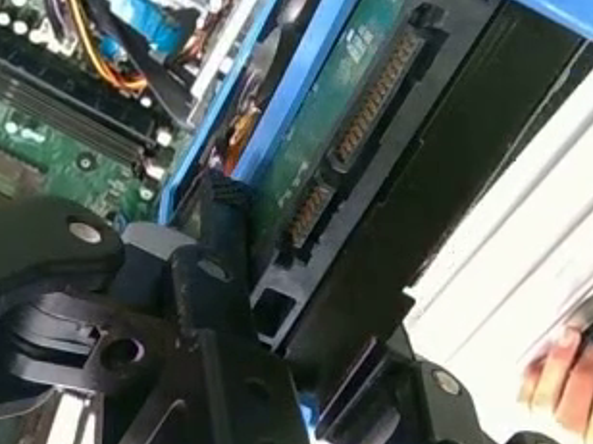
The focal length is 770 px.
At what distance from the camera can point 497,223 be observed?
1.583ft

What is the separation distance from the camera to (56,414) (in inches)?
19.26

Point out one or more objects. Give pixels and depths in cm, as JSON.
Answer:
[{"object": "disk", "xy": [364, 98], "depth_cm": 12.1}]

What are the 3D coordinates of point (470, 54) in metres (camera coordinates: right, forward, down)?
(0.025, 0.113, -0.024)

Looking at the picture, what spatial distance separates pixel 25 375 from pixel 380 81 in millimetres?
68

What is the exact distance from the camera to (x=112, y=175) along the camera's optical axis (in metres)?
0.437

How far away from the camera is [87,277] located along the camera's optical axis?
105 millimetres

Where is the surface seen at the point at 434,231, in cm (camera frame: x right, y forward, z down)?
(2.2, 12.4, 0.2)

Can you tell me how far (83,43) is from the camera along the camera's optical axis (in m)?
0.351

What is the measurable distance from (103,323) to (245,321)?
2.1cm

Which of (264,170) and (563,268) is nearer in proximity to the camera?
(264,170)

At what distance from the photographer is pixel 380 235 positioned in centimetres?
12.4

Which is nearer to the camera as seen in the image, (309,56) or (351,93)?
(351,93)

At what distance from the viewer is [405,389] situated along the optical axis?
125 millimetres

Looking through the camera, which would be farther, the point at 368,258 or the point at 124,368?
the point at 368,258

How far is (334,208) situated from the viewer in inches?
4.95

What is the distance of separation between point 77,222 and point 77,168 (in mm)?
339

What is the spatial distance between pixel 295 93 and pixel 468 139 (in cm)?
4.5
